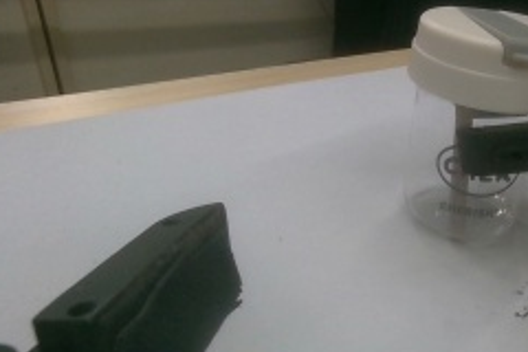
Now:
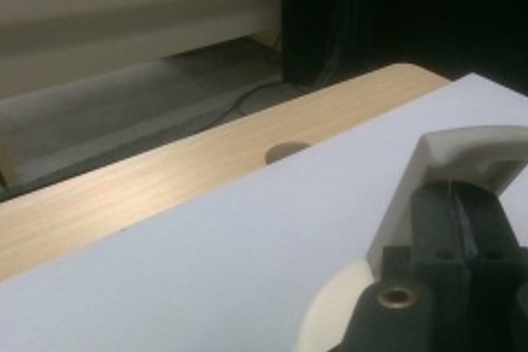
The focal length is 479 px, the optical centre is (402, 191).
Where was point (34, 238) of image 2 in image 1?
[189, 98]
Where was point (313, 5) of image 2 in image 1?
[365, 33]
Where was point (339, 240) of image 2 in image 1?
[411, 110]
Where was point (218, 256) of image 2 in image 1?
[325, 107]
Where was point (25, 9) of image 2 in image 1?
[125, 19]
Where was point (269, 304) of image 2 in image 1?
[364, 131]
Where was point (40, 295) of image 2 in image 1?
[208, 109]
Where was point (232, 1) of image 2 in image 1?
[293, 27]
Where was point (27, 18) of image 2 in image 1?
[126, 26]
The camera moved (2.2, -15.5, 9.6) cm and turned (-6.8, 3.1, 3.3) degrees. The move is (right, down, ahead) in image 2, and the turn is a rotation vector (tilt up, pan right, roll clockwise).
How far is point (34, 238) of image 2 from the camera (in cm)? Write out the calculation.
Same point in image 1: (189, 98)
Lens distortion: too large to triangulate
Depth by eye ≈ 31.6 cm
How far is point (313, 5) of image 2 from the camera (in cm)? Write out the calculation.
Same point in image 1: (365, 33)
Lens distortion: small
With the camera's turn undone = (365, 33) rotated by (6.8, -3.1, -3.3) degrees = (325, -31)
Shift in y = -31 − 5 = -36 px
Pixels from centre = -31 − 191 = -222 px
Depth = (focal length × move down − pixels from centre × move ahead) ÷ shift = (479 × (-15.5) − (-222) × 9.6) ÷ (-36) = (-7424.5 − (-2131.2)) ÷ (-36) = -5293.3 ÷ (-36) = 147.0 cm
